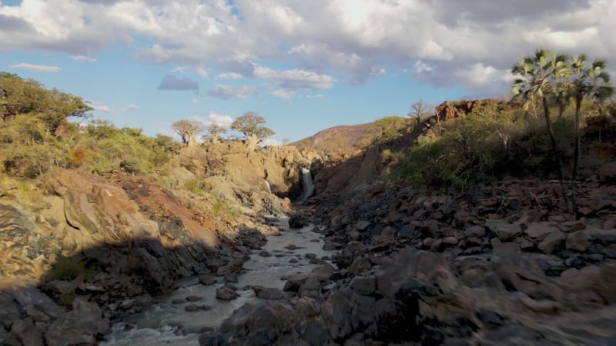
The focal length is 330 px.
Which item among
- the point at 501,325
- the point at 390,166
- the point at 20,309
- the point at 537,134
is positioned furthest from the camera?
the point at 390,166

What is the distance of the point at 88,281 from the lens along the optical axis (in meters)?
10.6

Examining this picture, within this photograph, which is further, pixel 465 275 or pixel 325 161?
pixel 325 161

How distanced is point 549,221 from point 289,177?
37.6 meters

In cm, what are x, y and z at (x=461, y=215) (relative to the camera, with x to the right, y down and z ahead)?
(674, 188, 1461)

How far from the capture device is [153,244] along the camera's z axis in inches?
498

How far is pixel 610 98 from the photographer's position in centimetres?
1276

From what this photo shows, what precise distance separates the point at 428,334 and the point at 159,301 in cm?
965

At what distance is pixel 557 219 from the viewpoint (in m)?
11.9

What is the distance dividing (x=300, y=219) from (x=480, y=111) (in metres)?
17.2

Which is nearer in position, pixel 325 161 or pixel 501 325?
pixel 501 325

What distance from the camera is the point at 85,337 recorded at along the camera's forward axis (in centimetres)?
783

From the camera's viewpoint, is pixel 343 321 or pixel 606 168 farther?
pixel 606 168

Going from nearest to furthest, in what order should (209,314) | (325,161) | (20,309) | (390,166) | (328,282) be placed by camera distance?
(20,309)
(209,314)
(328,282)
(390,166)
(325,161)

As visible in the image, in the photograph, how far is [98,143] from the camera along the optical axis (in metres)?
22.9

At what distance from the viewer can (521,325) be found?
3494 millimetres

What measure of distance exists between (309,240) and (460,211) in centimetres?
984

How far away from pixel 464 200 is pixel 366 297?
1390 centimetres

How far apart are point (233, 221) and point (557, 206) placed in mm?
16603

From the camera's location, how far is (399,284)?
4492 millimetres

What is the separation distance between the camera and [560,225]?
33.0 feet

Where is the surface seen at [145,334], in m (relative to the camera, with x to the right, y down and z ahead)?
(-4.24, 4.24, 8.70)

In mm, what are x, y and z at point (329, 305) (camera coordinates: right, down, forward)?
(317, 1990, 4988)
